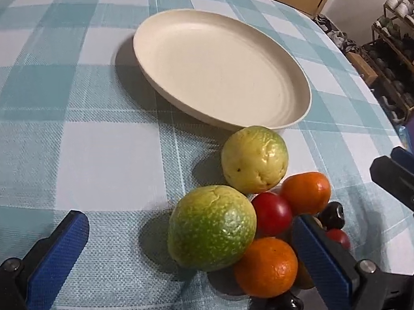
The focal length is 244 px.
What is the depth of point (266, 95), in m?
0.279
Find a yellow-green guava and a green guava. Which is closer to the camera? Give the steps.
Yellow-green guava: pixel (254, 159), depth: about 16.3 cm
Green guava: pixel (212, 227), depth: about 12.6 cm
Compare the depths: 12.6 < 16.3
Closer to the camera: green guava
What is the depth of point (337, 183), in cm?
23.6
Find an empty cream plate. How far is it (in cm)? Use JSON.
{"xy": [220, 69], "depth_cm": 28.2}
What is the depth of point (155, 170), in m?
0.190
